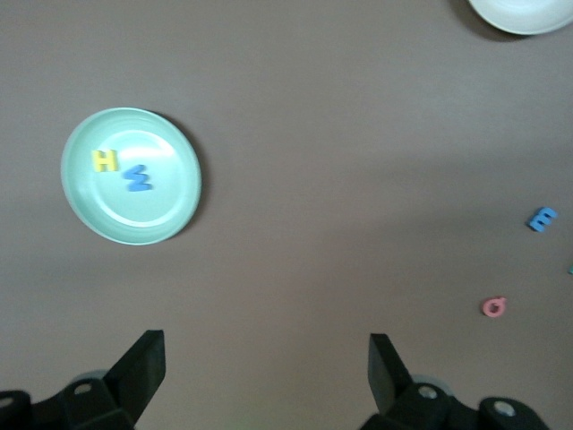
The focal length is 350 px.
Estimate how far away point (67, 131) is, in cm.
51.2
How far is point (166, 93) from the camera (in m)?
0.500
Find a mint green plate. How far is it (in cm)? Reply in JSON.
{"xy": [171, 210], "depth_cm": 52.8}
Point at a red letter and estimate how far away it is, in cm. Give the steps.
Location: (493, 308)
Endpoints: (481, 307), (505, 307)
Size in pixels = 505 - 481 = 24 px
True size ~ 3.9 cm
Depth = focal length * true size / size in pixels = 350 * 3.9 / 24 = 56.9 cm
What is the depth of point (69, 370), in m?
0.596
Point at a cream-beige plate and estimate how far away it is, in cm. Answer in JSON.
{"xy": [524, 13], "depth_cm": 46.7}
